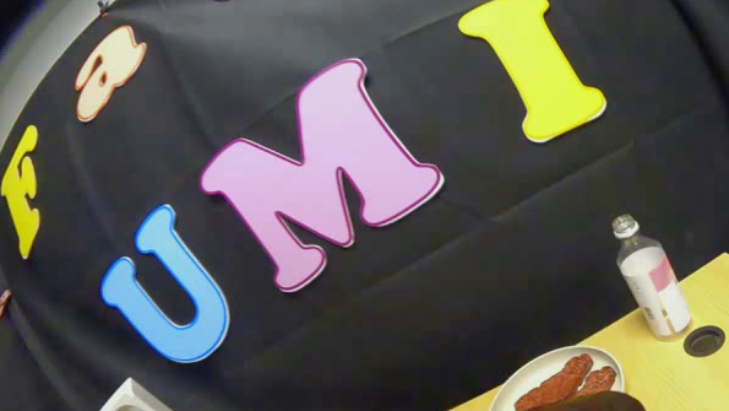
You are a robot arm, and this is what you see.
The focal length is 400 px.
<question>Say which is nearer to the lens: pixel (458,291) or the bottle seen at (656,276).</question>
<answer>the bottle seen at (656,276)</answer>
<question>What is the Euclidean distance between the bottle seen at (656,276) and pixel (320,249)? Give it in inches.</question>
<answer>about 20.8in</answer>
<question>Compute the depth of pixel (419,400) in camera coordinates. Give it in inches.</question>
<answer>about 27.4in</answer>
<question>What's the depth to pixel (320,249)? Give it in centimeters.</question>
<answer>about 68.9cm</answer>
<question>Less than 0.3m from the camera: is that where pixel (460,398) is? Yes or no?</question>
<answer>no</answer>
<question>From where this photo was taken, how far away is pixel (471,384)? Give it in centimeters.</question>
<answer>about 67.4cm</answer>
